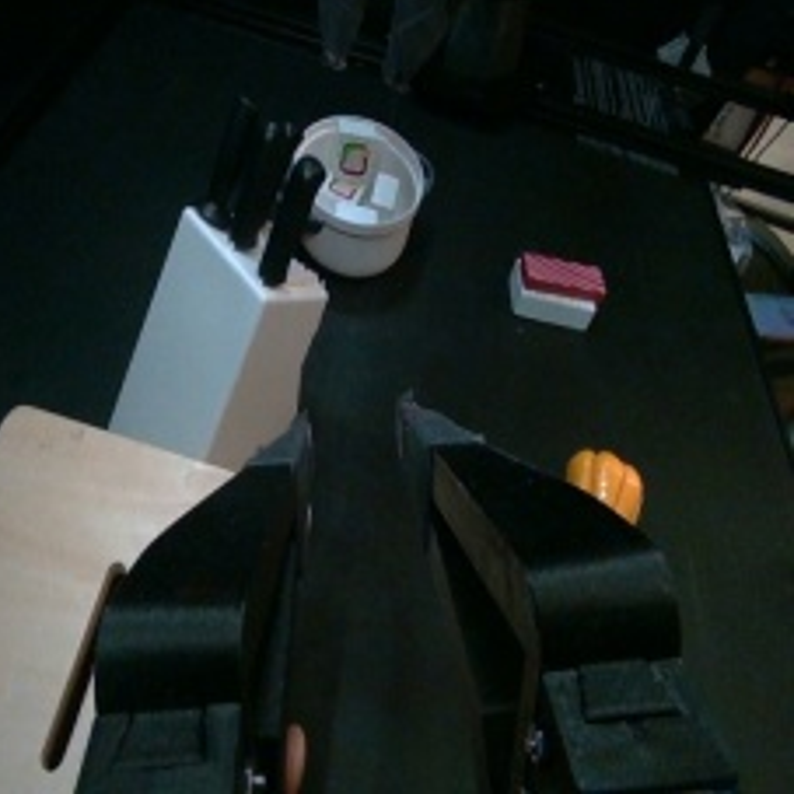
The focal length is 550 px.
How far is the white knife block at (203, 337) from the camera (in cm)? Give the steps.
Physical size ≈ 9.1 cm
Opposite edges: (145, 318), (298, 369)
Size in the image = √((298 - 145)² + (369 - 318)²) = 161 px
Distance from the camera = focal length × physical size / size in the image = 550 × 9.1 / 161 = 31.1 cm
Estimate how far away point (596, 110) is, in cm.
65.8
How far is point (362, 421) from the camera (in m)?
0.411
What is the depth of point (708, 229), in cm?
60.3
